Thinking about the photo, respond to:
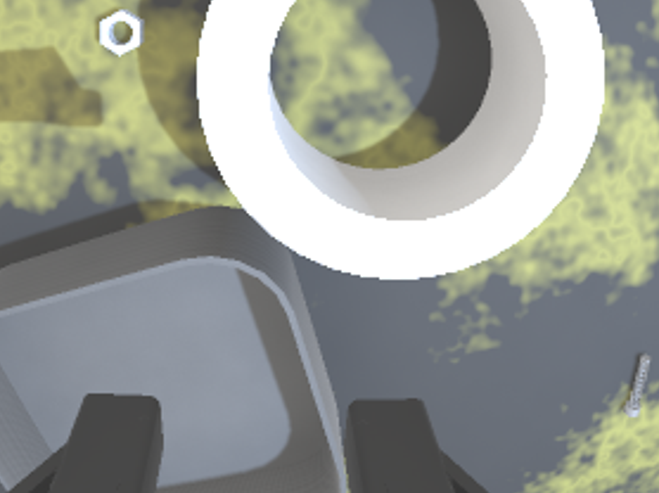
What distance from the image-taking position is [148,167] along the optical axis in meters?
0.218

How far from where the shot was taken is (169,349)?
0.805 ft

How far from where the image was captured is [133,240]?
0.213 metres

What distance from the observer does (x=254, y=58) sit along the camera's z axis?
0.160m

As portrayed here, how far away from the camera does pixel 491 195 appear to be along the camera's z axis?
181 mm

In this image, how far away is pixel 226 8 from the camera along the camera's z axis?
15.4 cm

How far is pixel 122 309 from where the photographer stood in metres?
0.236

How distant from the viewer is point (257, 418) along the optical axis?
0.263m
